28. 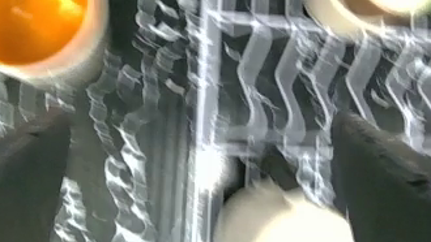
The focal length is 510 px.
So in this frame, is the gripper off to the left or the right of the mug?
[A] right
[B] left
[A]
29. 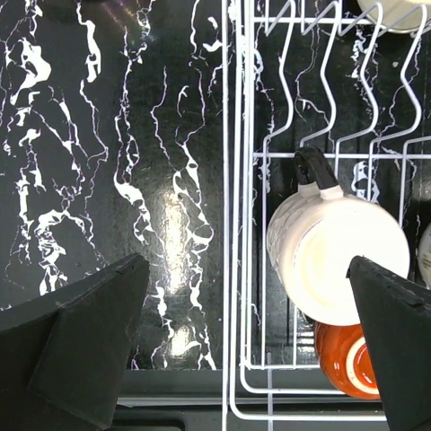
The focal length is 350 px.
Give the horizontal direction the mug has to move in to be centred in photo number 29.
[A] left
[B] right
[A]
